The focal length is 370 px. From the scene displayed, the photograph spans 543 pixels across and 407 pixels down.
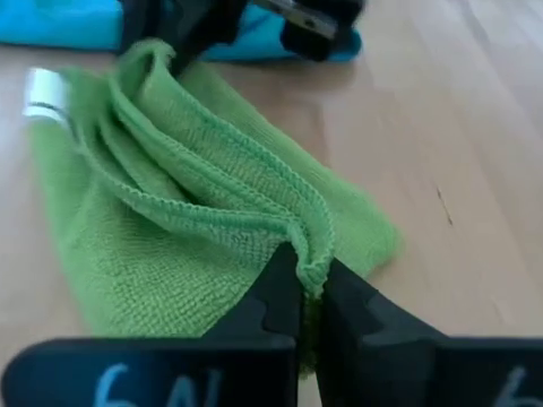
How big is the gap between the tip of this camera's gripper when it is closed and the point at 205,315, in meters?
0.041

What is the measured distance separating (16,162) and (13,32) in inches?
4.51

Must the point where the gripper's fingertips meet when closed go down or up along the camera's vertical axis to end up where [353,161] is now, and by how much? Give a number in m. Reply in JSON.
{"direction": "up", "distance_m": 0.041}

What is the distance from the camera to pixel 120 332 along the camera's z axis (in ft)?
0.402

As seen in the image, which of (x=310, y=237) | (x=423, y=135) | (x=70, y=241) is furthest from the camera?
(x=423, y=135)

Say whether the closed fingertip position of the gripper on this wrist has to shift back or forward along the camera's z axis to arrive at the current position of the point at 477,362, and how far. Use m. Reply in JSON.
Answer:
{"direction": "back", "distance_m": 0.074}

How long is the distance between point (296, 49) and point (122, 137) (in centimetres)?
12.0

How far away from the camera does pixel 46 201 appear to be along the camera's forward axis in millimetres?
164

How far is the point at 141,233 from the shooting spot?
146 mm

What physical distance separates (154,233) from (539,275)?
16.2cm

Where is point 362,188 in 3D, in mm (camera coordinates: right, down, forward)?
(45, -8, 182)

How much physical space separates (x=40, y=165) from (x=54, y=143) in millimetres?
13

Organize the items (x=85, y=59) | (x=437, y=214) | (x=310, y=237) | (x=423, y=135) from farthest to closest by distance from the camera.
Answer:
(x=85, y=59) → (x=423, y=135) → (x=437, y=214) → (x=310, y=237)

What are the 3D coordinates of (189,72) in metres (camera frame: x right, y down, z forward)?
(-0.044, -0.070, 0.197)

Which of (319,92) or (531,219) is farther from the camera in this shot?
(319,92)

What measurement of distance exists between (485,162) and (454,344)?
194mm

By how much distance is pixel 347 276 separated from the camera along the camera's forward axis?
8.3 centimetres

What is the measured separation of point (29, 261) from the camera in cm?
14.8

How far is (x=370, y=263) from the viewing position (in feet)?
0.487

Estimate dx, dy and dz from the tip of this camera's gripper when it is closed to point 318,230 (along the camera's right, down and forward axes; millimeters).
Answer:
(3, -10, 3)

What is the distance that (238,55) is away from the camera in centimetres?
25.0

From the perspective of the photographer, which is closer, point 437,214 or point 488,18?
point 437,214

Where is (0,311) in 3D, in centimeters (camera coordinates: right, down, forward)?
(-10.0, 4.0, 13.5)

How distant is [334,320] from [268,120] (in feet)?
0.521

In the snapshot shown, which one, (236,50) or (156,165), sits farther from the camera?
(236,50)

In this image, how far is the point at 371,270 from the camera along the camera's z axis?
0.490 feet

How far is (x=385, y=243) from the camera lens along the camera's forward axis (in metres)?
0.154
